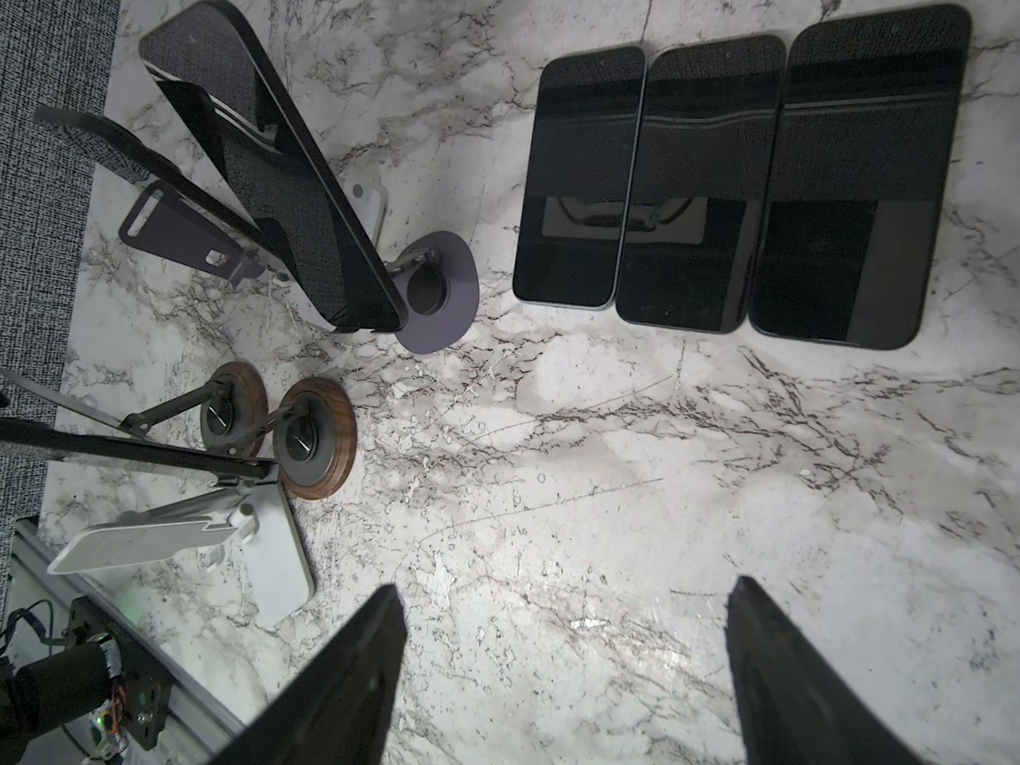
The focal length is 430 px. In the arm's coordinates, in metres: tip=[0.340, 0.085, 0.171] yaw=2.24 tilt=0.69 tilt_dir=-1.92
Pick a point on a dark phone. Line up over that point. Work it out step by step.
Dark phone: pixel (876, 70)
Going straight down, the gripper lands at: (660, 491)
Error right in the picture: about 0.110 m
Error up in the picture: about 0.192 m
Picture right, in the arm's axes = (cos(yaw), sin(yaw)) = (cos(2.24), sin(2.24)) = (-0.620, 0.784)
Picture up, in the arm's axes = (-sin(yaw), cos(yaw)) = (-0.784, -0.620)
Move = error right * picture right + error up * picture up = 0.110 * (-0.620, 0.784) + 0.192 * (-0.784, -0.620) = (-0.219, -0.033) m
Goal = tip + move = (0.340, 0.085) + (-0.219, -0.033) = (0.121, 0.052) m
Length of the move = sqrt((-0.219)^2 + (-0.033)^2) = 0.221 m
Lined up before the move (within 0.02 m)? 0.221 >= 0.02, so no
